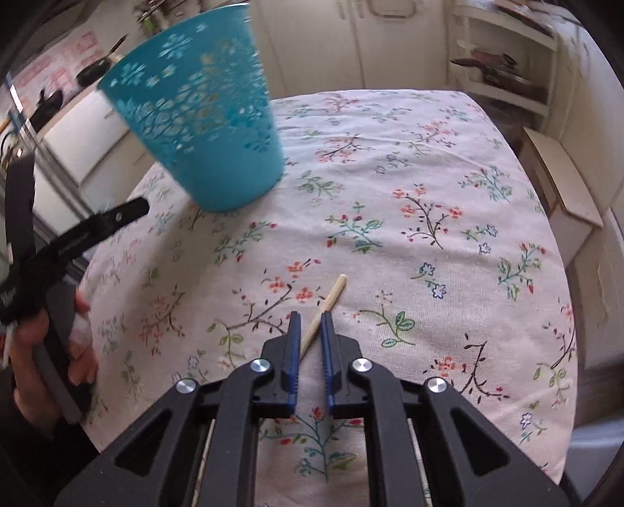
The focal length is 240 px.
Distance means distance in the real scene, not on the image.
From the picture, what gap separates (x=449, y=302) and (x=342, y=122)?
0.224 m

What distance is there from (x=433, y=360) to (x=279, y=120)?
31.0 centimetres

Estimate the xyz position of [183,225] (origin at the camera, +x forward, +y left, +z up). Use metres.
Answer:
(0.206, 0.123, 0.035)

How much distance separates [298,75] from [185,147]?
1.050 meters

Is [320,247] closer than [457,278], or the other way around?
[457,278]

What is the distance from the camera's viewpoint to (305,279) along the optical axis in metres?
0.147

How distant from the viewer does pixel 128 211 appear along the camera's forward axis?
145mm

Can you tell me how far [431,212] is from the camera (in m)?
0.150

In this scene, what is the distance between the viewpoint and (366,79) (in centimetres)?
78.9

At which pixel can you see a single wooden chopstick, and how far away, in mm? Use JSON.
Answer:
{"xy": [329, 300], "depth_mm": 133}

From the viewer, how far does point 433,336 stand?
0.109m

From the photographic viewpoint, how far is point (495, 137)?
176 millimetres

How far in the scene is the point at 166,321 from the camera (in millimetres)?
152

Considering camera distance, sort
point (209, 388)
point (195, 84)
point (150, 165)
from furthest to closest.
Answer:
point (150, 165) → point (195, 84) → point (209, 388)

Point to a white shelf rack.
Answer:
[521, 100]

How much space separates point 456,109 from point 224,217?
0.302 metres

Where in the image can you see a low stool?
(562, 187)

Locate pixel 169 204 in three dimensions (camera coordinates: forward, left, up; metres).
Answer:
(0.232, 0.161, 0.064)

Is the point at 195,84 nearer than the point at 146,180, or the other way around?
the point at 195,84

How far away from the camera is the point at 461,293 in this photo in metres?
0.116
